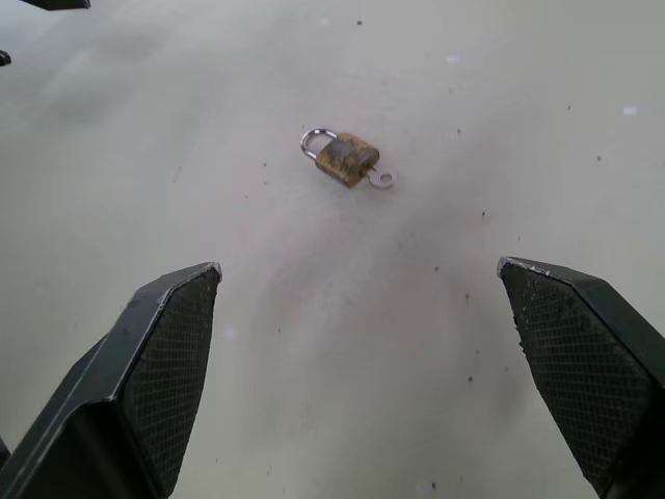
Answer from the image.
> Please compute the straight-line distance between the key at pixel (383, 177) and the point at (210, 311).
about 12.3cm
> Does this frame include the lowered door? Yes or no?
no
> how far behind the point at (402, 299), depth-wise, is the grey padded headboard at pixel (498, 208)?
not found
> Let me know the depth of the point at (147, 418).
about 6.2cm
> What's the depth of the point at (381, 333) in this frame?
about 15.3cm
